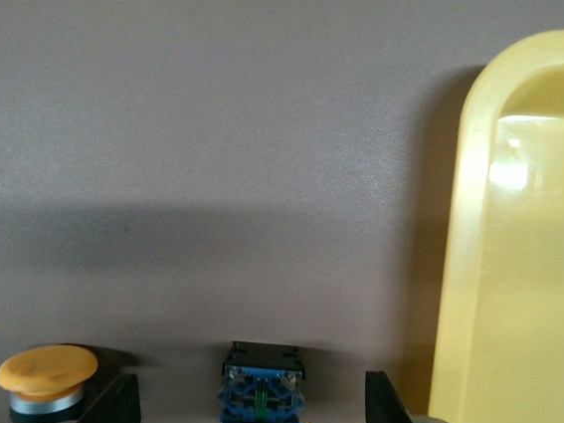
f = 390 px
From the camera's view, to catch the yellow-capped button near (45, 371) before it topples sideways into the black-blue button near (261, 393), put the support on its right or left side?
[A] left [B] right
B
If the black-blue button near (261, 393) started tipping sideways toward the yellow-capped button near (45, 371), which side of the black-blue button near (261, 393), right or left as the camera sees it, would need a brace?
[A] left [B] right
A
